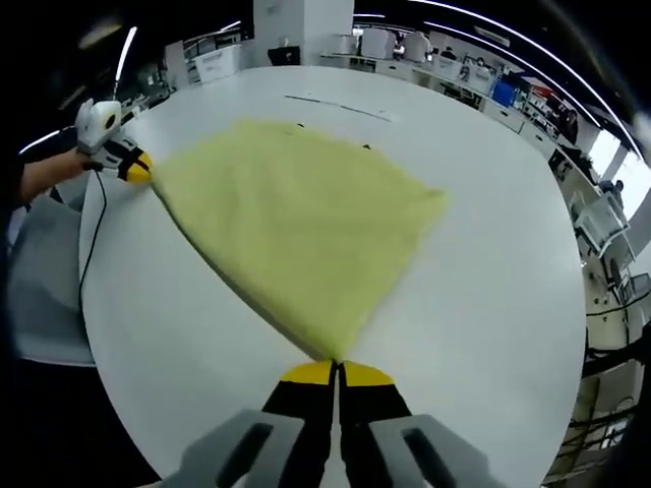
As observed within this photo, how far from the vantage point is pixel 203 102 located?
0.47 metres

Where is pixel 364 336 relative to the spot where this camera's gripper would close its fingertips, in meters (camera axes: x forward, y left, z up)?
(0.006, -0.008, 0.006)

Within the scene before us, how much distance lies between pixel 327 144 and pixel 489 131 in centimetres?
53.1

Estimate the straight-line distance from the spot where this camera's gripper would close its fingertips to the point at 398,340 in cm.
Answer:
3.2

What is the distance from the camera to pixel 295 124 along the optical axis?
0.958 ft

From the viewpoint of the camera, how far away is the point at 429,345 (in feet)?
0.43

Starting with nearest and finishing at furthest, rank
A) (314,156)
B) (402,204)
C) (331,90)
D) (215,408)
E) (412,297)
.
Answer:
(215,408), (412,297), (402,204), (314,156), (331,90)

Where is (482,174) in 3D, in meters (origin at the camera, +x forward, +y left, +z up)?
(0.257, -0.232, 0.136)

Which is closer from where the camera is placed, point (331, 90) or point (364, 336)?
point (364, 336)

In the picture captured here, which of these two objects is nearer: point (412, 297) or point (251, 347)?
point (251, 347)

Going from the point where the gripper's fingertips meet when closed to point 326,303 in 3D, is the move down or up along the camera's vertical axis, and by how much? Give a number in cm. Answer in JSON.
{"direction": "up", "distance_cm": 2.8}

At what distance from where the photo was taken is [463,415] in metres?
0.10

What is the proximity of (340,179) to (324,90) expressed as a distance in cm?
43.2

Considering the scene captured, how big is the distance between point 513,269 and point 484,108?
2.11 m

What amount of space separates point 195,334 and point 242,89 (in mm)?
761

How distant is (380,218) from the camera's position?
7.21 inches

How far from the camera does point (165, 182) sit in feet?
0.70

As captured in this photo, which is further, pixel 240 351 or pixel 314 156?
pixel 314 156

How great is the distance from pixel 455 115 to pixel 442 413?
2.164 ft

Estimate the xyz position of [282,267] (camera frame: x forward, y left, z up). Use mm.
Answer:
(152, 38, -5)

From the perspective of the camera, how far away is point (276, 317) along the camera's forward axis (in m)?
0.14

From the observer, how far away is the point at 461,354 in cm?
12.7

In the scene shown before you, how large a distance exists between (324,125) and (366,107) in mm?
151

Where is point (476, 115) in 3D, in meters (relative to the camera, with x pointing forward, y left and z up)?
(0.492, -0.494, 0.509)

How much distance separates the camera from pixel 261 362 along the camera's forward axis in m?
0.12

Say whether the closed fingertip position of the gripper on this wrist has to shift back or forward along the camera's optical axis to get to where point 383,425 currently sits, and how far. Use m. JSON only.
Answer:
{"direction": "back", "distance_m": 0.076}

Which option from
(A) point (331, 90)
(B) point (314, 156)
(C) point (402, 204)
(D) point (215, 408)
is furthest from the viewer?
(A) point (331, 90)
